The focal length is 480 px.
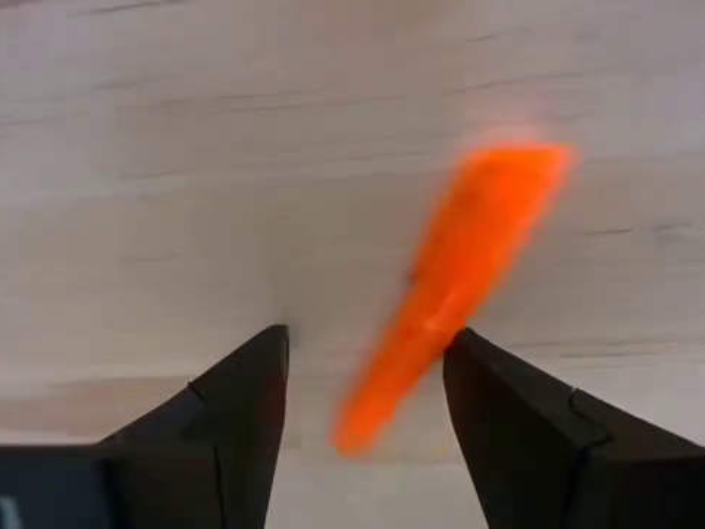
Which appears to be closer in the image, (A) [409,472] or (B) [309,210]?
(B) [309,210]

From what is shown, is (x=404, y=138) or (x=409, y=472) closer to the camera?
(x=404, y=138)

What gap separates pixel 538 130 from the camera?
6.5 centimetres

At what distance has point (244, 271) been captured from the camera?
0.259ft

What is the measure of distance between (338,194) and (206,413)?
36mm

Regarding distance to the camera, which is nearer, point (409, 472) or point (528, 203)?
point (528, 203)

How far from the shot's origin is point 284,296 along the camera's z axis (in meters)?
0.08

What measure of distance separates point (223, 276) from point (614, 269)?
63 millimetres

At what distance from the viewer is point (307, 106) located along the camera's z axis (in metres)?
0.06

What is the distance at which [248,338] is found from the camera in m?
0.09

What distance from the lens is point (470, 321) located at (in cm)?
8.5

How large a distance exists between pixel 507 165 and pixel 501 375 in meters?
0.04

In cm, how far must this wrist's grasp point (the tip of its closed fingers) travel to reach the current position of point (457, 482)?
3.7

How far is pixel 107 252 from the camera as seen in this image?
0.08m

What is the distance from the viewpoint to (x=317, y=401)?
0.319 feet

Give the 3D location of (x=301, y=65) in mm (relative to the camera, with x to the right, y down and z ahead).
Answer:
(-7, -26, 62)

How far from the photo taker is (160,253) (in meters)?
0.08

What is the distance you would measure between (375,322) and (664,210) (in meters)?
0.05

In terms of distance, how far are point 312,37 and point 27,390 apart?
100 mm

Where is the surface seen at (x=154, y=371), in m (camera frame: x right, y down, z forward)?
(-0.041, 0.022, 0.097)

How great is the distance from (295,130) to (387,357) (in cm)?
4.8

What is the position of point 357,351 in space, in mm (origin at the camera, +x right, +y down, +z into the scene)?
(1, 16, 90)

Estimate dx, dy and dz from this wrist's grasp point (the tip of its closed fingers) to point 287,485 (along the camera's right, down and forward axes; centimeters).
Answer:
(-2.0, 3.4, 0.6)

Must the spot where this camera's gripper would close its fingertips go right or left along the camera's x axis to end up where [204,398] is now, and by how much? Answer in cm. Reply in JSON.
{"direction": "left", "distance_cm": 2.6}

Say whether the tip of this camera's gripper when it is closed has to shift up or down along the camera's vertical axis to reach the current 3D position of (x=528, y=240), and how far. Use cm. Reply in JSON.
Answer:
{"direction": "up", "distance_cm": 2.4}
